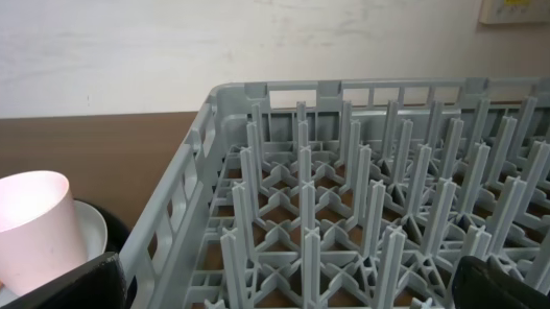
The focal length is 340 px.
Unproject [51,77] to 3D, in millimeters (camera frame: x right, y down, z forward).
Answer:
(-394, -136, 601)

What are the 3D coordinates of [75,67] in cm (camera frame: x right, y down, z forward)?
(-34.7, -15.2, 59.2)

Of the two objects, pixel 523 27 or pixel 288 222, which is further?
pixel 523 27

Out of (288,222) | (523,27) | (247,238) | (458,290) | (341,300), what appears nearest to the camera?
(458,290)

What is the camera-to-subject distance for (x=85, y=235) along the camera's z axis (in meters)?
0.334

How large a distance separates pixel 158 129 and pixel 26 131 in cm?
23.4

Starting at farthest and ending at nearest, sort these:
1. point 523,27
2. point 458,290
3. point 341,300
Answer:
point 523,27
point 341,300
point 458,290

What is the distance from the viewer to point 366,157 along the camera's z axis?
0.306 m

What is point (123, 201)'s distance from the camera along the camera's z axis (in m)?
0.407

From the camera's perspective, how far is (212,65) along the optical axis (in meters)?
0.590

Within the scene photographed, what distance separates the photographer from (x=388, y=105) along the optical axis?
408 mm

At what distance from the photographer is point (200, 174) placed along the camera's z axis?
33.4cm

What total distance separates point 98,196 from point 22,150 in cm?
21.6

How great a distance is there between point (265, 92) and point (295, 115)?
5.2 cm

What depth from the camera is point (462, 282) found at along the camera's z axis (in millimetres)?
90

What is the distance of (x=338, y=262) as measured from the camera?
293 millimetres

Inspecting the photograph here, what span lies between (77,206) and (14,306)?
0.339 m

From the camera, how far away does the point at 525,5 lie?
531 millimetres

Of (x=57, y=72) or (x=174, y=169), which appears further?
(x=57, y=72)

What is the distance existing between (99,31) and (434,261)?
586mm

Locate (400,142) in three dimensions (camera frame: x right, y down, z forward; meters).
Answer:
(0.137, -0.013, 0.367)

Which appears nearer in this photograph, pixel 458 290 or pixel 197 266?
pixel 458 290

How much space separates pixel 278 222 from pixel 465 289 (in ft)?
0.863
